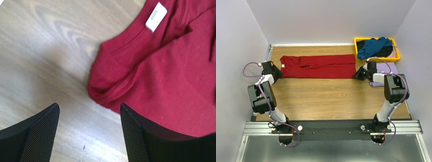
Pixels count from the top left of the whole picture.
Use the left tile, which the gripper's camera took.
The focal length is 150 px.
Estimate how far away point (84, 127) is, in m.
0.187
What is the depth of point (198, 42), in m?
0.197
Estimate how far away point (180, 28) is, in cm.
19.0
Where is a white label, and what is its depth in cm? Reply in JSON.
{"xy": [156, 17], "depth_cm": 17.8}
